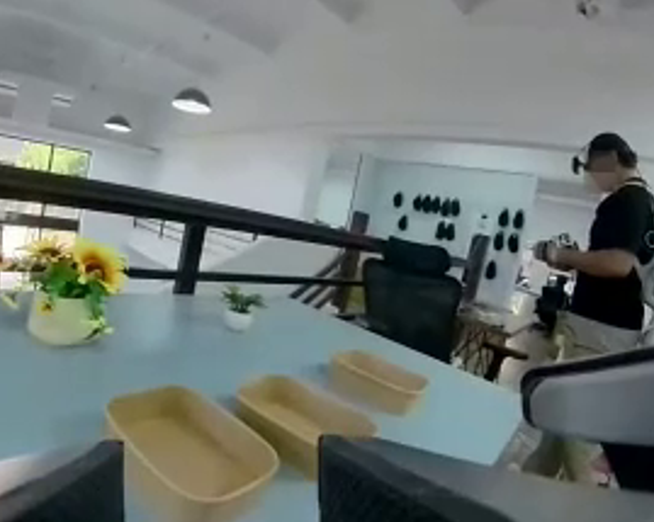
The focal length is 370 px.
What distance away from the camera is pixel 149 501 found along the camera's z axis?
9.84 inches

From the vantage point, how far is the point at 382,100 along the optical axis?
4138 millimetres

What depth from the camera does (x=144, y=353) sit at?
1.748 feet

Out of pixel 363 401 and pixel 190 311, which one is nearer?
pixel 363 401

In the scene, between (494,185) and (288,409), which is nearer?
(288,409)

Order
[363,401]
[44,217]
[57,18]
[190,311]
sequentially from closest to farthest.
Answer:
[363,401]
[190,311]
[57,18]
[44,217]

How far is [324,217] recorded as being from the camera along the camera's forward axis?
575.2cm

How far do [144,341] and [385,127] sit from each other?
13.180ft

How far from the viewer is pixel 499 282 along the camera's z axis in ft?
17.112

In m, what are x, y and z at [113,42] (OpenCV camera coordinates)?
(-2.820, -3.149, 4.114)

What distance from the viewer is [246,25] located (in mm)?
4243

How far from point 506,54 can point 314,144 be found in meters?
2.481

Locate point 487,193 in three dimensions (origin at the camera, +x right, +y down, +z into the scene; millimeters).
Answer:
(2343, -972, 5352)

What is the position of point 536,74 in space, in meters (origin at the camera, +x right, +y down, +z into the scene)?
(2.068, -1.749, 3.271)

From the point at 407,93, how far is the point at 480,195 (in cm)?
212.5

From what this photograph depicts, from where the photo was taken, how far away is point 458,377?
86.0 centimetres

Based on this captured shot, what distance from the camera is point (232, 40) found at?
4.531m

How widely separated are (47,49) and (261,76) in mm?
3255

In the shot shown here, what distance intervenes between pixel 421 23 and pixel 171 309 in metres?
4.441

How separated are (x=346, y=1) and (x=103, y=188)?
427.6cm

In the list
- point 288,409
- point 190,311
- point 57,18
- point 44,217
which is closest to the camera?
point 288,409

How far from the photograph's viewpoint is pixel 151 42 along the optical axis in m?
4.325

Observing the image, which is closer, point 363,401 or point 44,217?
point 363,401
